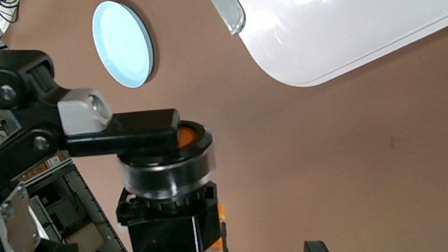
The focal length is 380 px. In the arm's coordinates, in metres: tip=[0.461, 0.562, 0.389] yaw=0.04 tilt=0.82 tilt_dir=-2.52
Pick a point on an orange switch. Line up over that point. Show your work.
Orange switch: pixel (173, 213)
Where the gripper would land: (437, 29)
Gap right in the picture ≈ -0.043 m
Gap up in the picture ≈ -0.029 m
Picture right, in the arm's axes = (cos(yaw), sin(yaw)) = (cos(0.04), sin(0.04)) = (0.999, 0.040)
Picture up, in the arm's axes = (-sin(yaw), cos(yaw)) = (-0.040, 0.999)
Move = gap right · picture right + gap up · picture up = -0.043 · (0.999, 0.040) + (-0.029) · (-0.040, 0.999) = (-0.042, -0.031) m
Goal = tip + move = (0.461, 0.562) + (-0.042, -0.031) = (0.419, 0.531) m
Length of the move = √((-0.042)² + (-0.031)²) = 0.052 m
Lined up to begin with (within 0.02 m)? 0.052 ≥ 0.02, so no
